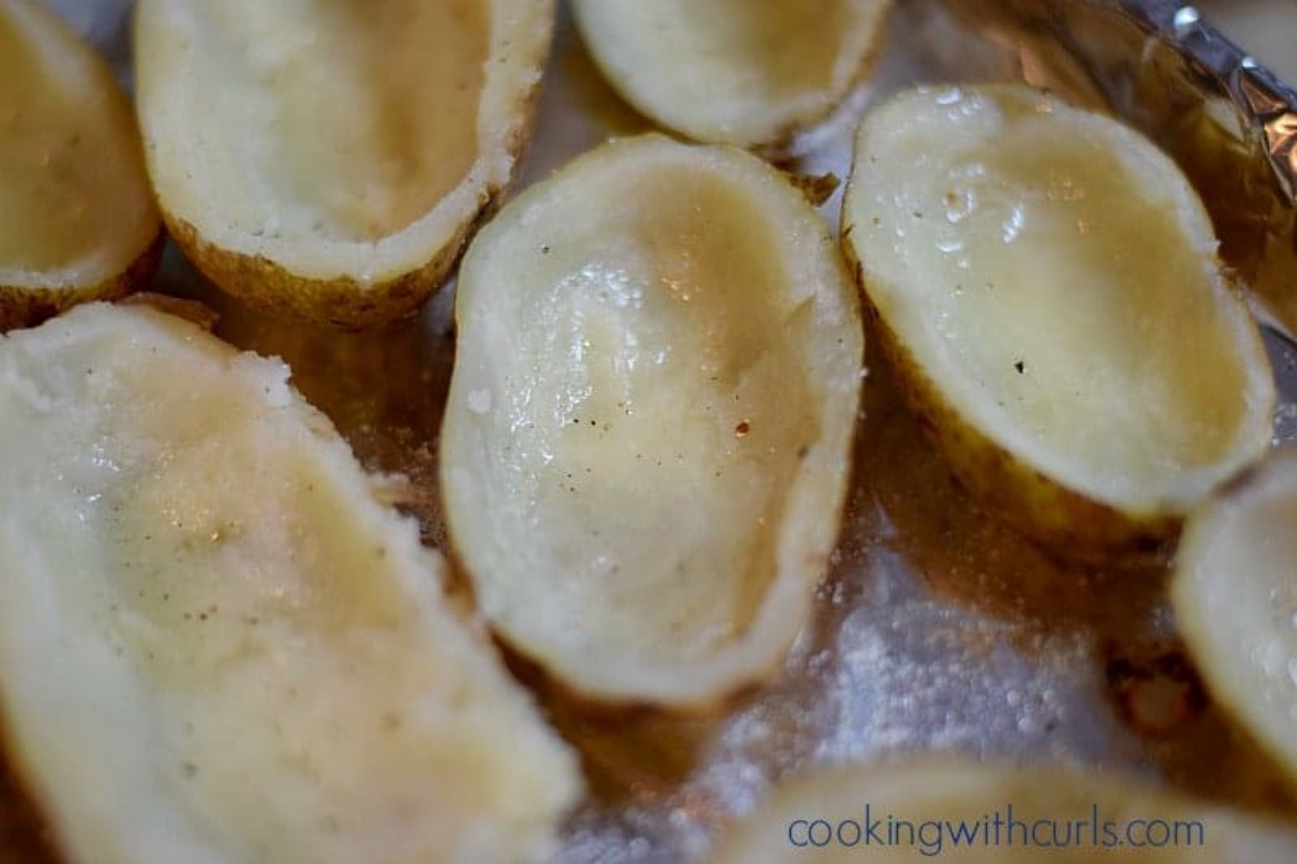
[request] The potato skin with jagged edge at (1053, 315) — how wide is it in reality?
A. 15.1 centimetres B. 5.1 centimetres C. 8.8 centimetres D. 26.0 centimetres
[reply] B. 5.1 centimetres
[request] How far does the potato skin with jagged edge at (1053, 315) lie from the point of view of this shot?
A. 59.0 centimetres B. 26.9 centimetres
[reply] B. 26.9 centimetres
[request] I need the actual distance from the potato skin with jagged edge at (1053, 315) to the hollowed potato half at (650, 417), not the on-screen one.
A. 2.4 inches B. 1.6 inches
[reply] A. 2.4 inches
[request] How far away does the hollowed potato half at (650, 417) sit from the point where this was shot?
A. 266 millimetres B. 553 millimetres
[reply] A. 266 millimetres
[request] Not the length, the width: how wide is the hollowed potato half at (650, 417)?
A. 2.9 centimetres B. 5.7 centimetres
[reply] B. 5.7 centimetres
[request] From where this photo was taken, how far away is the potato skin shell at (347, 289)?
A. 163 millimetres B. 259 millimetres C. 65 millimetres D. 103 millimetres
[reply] B. 259 millimetres
